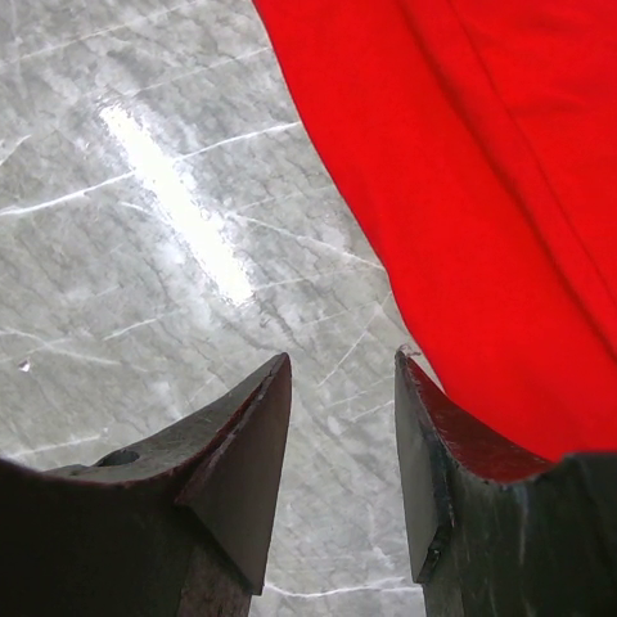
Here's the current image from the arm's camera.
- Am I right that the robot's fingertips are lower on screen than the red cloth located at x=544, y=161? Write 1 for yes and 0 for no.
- 1
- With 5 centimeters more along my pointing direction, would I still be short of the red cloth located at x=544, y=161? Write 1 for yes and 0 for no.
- 1
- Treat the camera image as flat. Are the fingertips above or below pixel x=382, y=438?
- above
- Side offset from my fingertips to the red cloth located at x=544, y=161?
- right 8.8 centimeters
